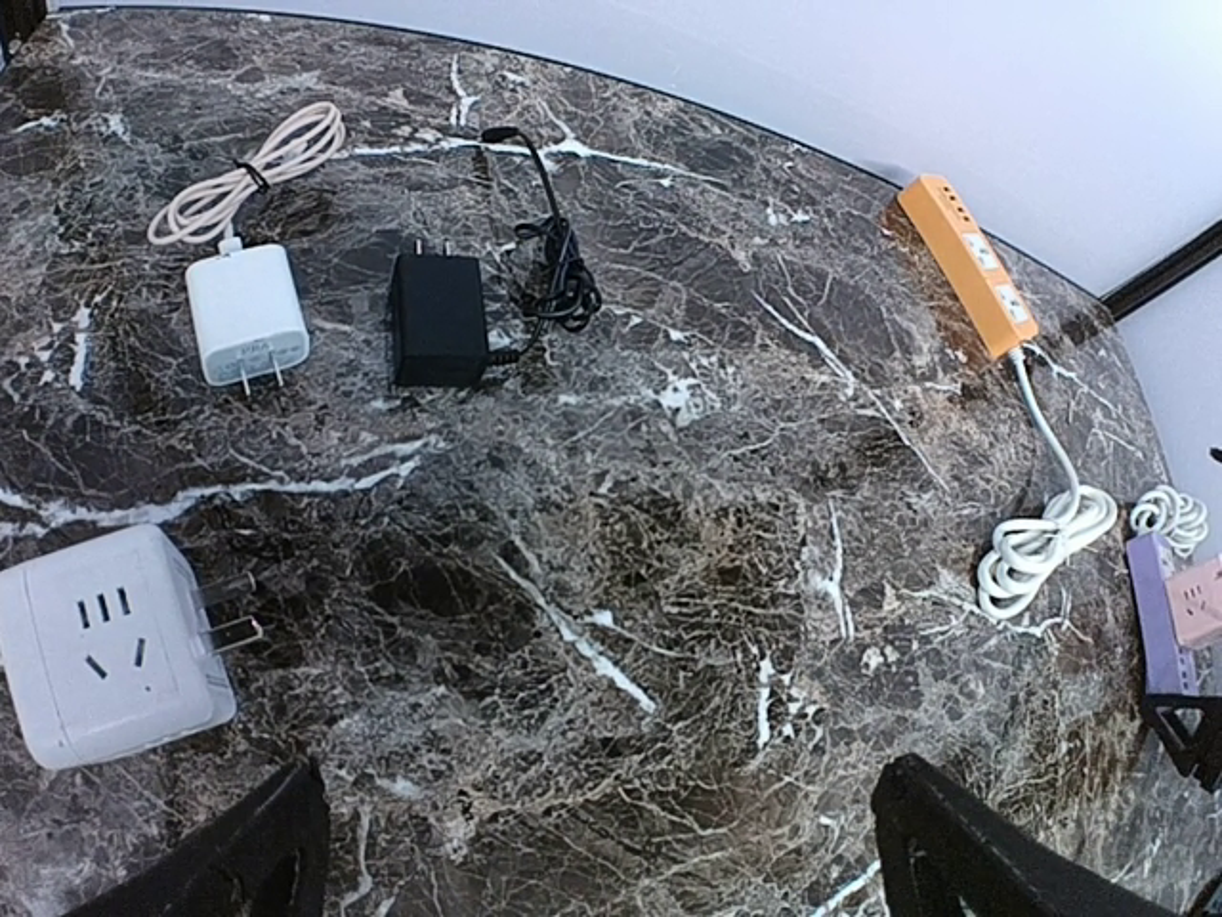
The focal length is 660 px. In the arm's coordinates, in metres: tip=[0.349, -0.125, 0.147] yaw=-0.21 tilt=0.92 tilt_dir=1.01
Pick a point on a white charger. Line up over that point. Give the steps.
White charger: at (111, 648)
Where the gripper would land: (449, 770)
Offset right in the picture ≈ -0.103 m
Offset up in the picture ≈ 0.024 m
Picture right, in the arm's axes = (cos(yaw), sin(yaw)) = (cos(-0.21), sin(-0.21)) = (0.978, -0.208)
Picture up, in the arm's axes = (-sin(yaw), cos(yaw)) = (0.208, 0.978)
Move = offset right × picture right + offset up × picture up = -0.103 × (0.978, -0.208) + 0.024 × (0.208, 0.978) = (-0.096, 0.045) m
New position = tip + move = (0.349, -0.125) + (-0.096, 0.045) = (0.253, -0.080) m
Distance to move = √((-0.096)² + 0.045²) = 0.106 m
Lined up to begin with (within 0.02 m)? 0.106 ≥ 0.02, so no
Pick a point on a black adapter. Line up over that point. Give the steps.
Black adapter: at (440, 329)
Where the gripper would land: (449, 770)
Offset right in the picture ≈ -0.019 m
Offset up in the picture ≈ 0.156 m
Picture right, in the arm's axes = (cos(yaw), sin(yaw)) = (cos(-0.21), sin(-0.21)) = (0.978, -0.208)
Picture up, in the arm's axes = (-sin(yaw), cos(yaw)) = (0.208, 0.978)
Move = offset right × picture right + offset up × picture up = -0.019 × (0.978, -0.208) + 0.156 × (0.208, 0.978) = (0.014, 0.157) m
New position = tip + move = (0.349, -0.125) + (0.014, 0.157) = (0.363, 0.032) m
Distance to move = √(0.014² + 0.157²) = 0.158 m
Lined up to begin with (within 0.02 m)? 0.158 ≥ 0.02, so no
